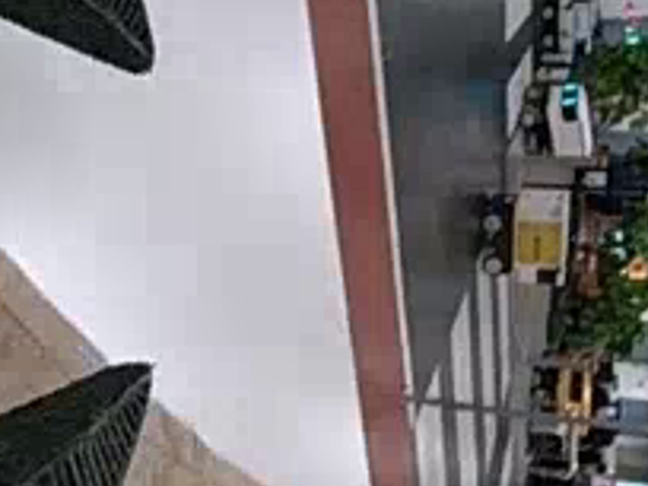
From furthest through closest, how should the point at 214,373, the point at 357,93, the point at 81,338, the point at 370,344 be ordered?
the point at 370,344 → the point at 357,93 → the point at 214,373 → the point at 81,338

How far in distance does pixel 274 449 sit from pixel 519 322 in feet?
24.154

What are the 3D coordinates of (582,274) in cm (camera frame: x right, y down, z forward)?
(436.1, 54.0, 1115.1)

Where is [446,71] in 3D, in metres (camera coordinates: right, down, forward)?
(0.768, -1.070, 4.194)

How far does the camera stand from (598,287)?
34.097 feet

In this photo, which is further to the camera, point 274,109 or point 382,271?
point 382,271

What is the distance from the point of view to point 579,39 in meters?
8.583

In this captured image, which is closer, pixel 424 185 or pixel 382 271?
pixel 382 271

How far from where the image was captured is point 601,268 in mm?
11392

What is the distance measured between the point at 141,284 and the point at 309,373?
19.8 centimetres

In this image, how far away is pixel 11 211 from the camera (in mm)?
244

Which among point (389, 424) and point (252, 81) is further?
point (389, 424)

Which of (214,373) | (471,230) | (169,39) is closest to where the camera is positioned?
(169,39)

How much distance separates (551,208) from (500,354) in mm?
1815

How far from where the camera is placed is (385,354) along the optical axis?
137.11 inches

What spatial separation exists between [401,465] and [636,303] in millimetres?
7601

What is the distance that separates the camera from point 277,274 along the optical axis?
0.431 meters

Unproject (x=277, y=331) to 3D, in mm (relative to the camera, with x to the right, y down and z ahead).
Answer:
(-27, 55, 436)

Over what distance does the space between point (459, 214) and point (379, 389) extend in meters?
1.687

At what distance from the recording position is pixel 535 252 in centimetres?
525.6

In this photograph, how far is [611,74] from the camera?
837.3 cm

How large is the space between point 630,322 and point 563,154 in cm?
458.6

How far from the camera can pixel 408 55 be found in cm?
345.3
